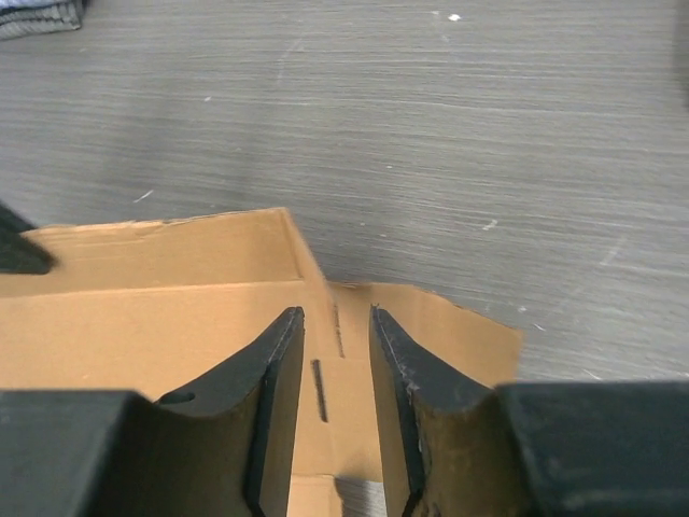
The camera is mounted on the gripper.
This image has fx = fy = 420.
### The cardboard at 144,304, relative to the gripper: left side or right side?
Left.

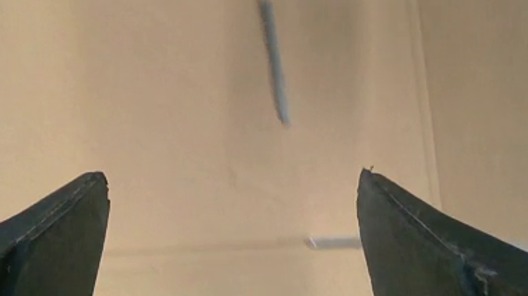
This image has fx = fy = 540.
### The cardboard at 39,10, relative to the gripper: left side or right side?
Left.

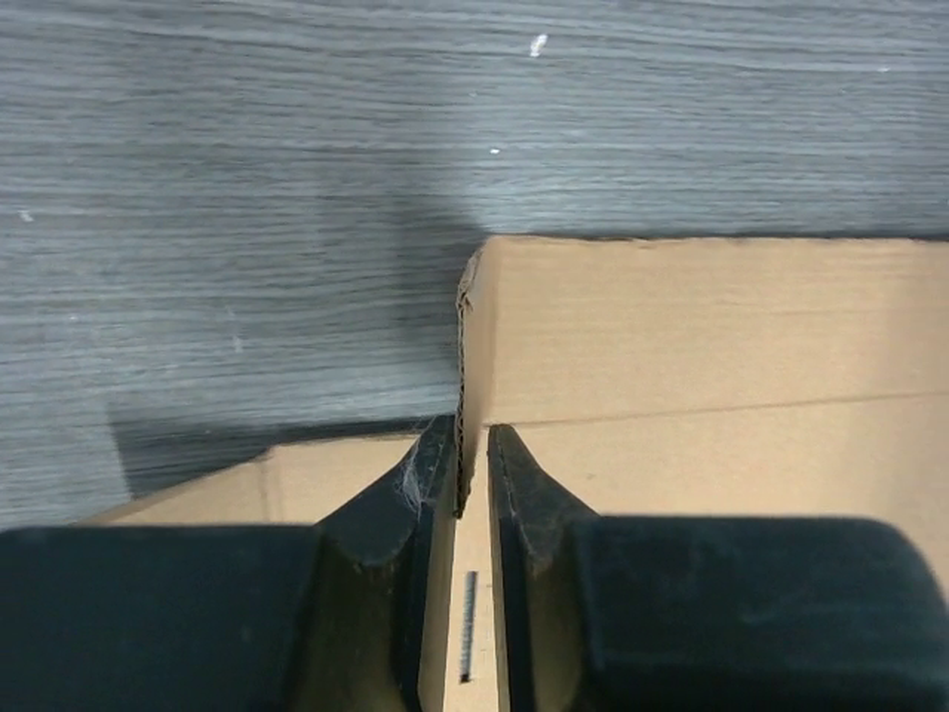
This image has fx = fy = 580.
### The cardboard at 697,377, relative to the gripper: left side or right side?
Right.

